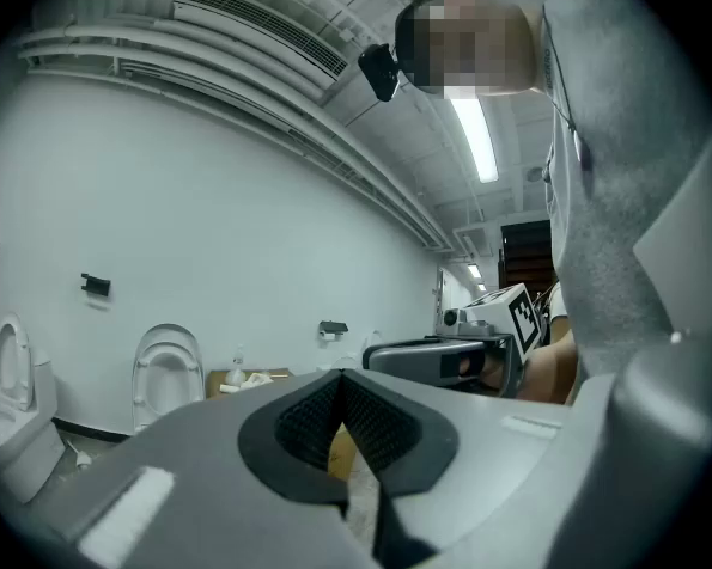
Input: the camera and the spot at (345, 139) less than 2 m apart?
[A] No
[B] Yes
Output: [B]
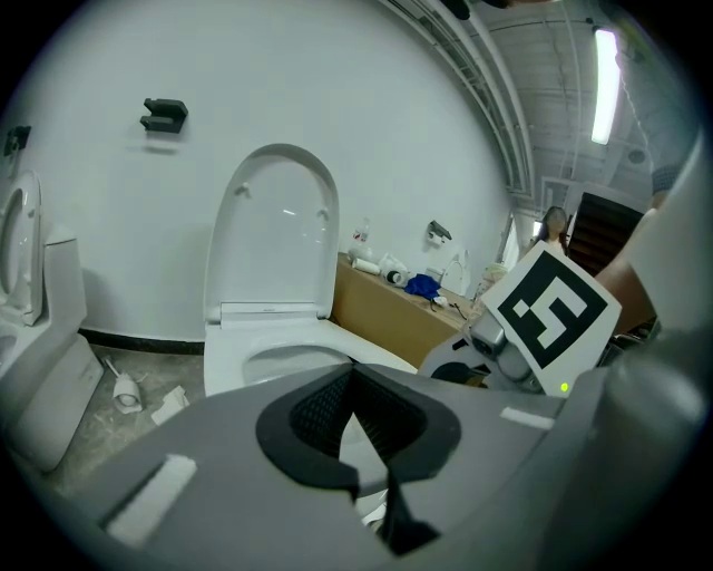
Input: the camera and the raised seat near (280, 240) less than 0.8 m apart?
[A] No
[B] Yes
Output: [B]
